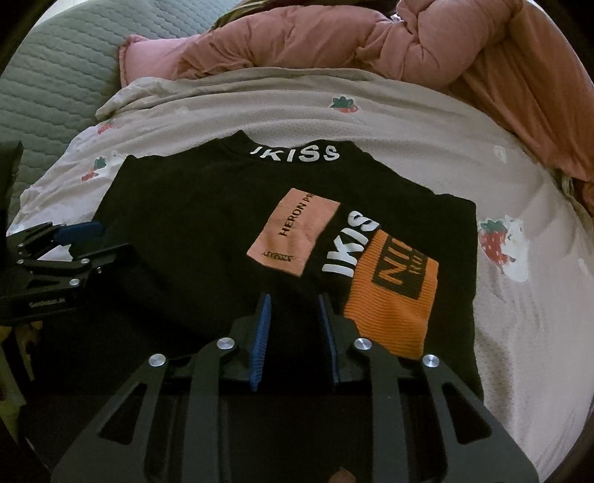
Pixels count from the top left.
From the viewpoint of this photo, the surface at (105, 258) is 4.8 inches away.
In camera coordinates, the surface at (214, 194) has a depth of 7.4 inches.
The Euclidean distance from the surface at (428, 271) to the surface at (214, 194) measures 7.0 inches.
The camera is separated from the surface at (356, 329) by 3.5 inches.
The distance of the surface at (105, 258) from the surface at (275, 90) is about 14.8 inches.
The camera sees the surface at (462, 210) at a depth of 6.4 inches.
